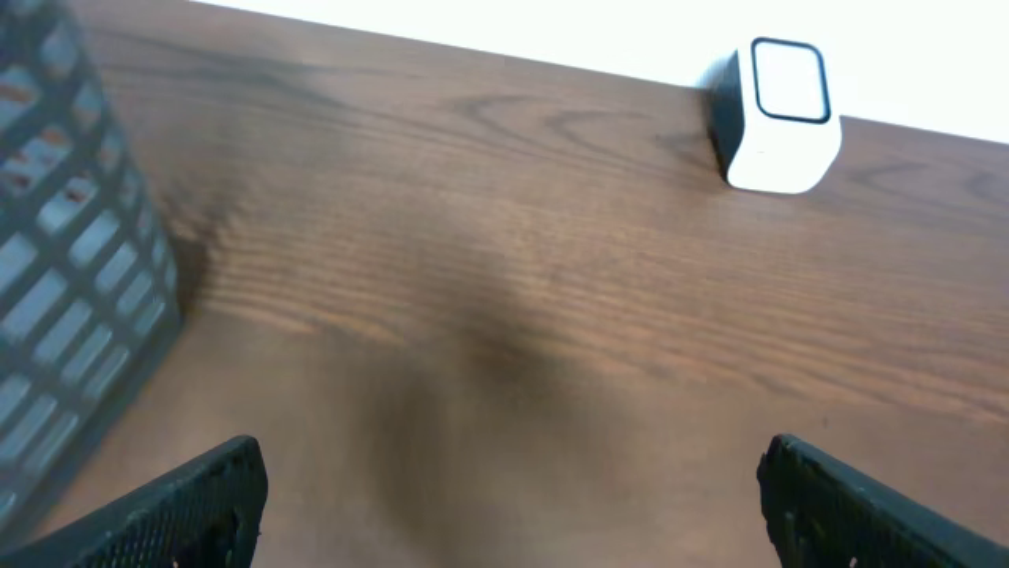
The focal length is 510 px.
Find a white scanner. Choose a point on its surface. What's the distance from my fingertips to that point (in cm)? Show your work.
Where the fingertips would meet: at (505, 467), depth ≈ 9.5 cm
White scanner: at (776, 114), depth ≈ 41.7 cm
Ahead = object depth - fingertip depth = 41.7 - 9.5 = 32.2 cm
Right of the fingertips ≈ 21.9 cm
Down from the fingertips ≈ -17.4 cm
Total distance = sqrt(ahead^2 + right^2 + down^2) = sqrt(32.2^2 + 21.9^2 + (-17.4)^2) = 42.7 cm
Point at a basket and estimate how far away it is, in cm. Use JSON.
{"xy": [63, 300], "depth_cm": 20.9}
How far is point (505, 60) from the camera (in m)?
0.519
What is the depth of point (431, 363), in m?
0.332
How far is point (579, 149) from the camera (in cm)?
46.1
